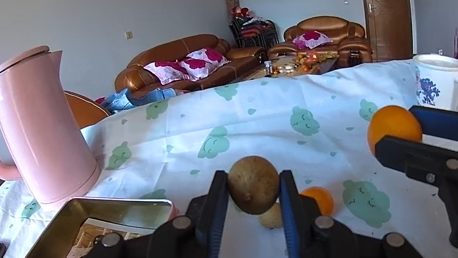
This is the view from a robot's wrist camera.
Supposing the image were spun a quarter turn four times, would the small brown fruit at pixel <271, 219> lie to the left or right of the orange at pixel <391, 121>? Answer: left
Wiping the photo from its right edge toward its left edge, which gets reached sooner, the small brown fruit at pixel <271, 219> or the orange at pixel <391, 121>? Answer: the orange
Towing the small brown fruit at pixel <271, 219> and the orange at pixel <391, 121> away from the lens together, is the small brown fruit at pixel <271, 219> the trailing one? Answer: no
